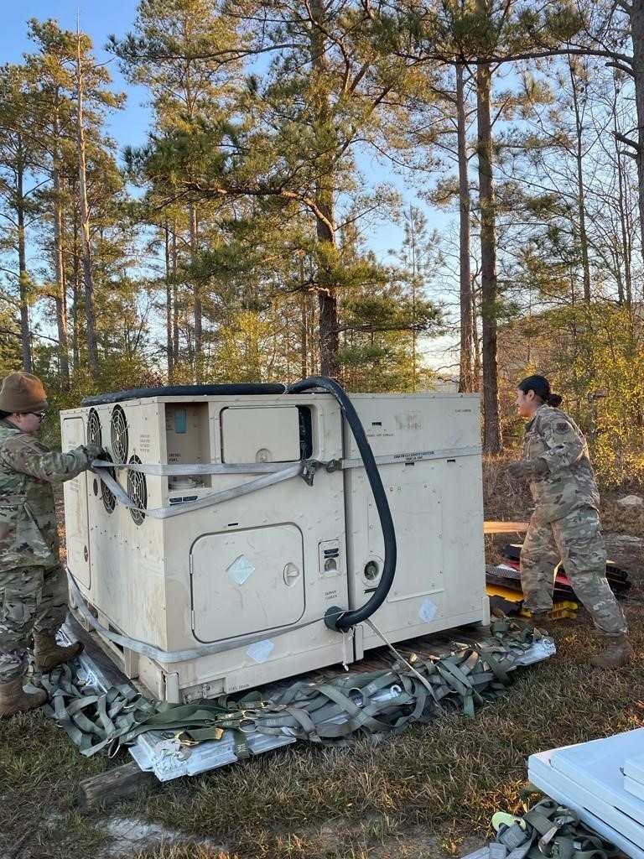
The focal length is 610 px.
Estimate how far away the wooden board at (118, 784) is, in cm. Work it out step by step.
Edge pixels: (82, 800), (152, 773)
Actual size: about 29.5 cm
Apparent size = sqrt((152 - 82)^2 + (800 - 773)^2) = 75 px
Distance = focal length * actual size / apparent size = 610 * 29.5 / 75 = 239.9 cm
